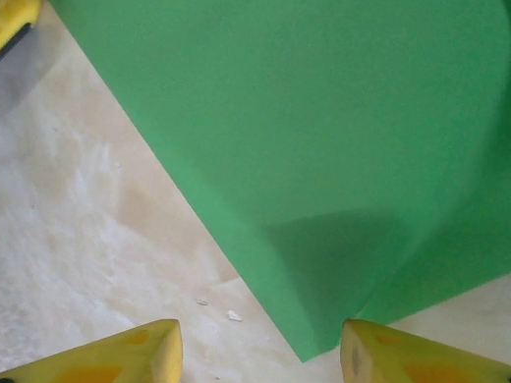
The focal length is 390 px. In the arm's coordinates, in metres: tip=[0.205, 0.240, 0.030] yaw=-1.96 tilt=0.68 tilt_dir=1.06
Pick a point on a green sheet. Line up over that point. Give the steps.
Green sheet: pixel (359, 117)
Where the gripper would land: (310, 294)
Error right in the image ≈ 0.009 m
Error up in the image ≈ 0.051 m
Image right, in the arm's axes = (cos(yaw), sin(yaw)) = (cos(-1.96), sin(-1.96)) = (-0.379, -0.925)
Image up, in the arm's axes = (-sin(yaw), cos(yaw)) = (0.925, -0.379)
Move = error right × image right + error up × image up = 0.009 × (-0.379, -0.925) + 0.051 × (0.925, -0.379) = (0.044, -0.028) m
New position = tip + move = (0.205, 0.240) + (0.044, -0.028) = (0.249, 0.212) m
Length of the move = √(0.044² + (-0.028)²) = 0.052 m
Lined up already (within 0.02 m)? 0.052 ≥ 0.02, so no
